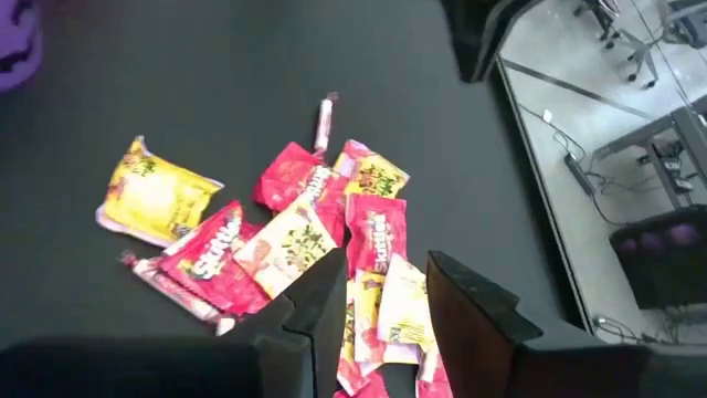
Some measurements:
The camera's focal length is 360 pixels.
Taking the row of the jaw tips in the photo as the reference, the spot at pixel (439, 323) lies below it.
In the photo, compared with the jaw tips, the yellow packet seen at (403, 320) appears lower.
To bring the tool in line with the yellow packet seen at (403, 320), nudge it right.
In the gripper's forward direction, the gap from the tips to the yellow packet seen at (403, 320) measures 6.6 inches.
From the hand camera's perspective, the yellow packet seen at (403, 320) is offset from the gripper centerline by 6.2 inches down.
